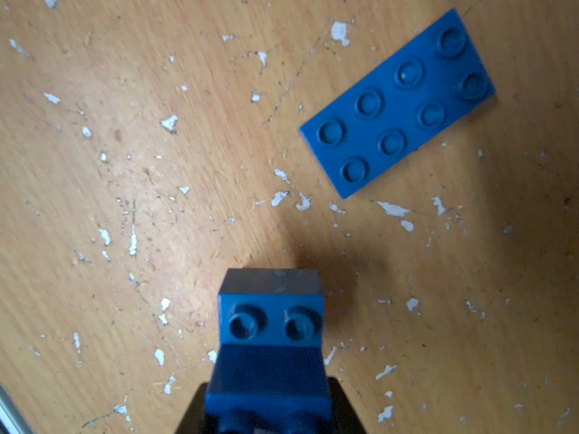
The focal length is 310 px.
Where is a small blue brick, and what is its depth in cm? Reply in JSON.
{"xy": [266, 422], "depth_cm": 7.7}
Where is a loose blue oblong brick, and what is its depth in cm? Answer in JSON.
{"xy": [398, 102], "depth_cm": 10.3}
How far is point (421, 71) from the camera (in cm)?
9.8
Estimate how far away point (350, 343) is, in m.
0.148
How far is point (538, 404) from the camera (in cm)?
15.1
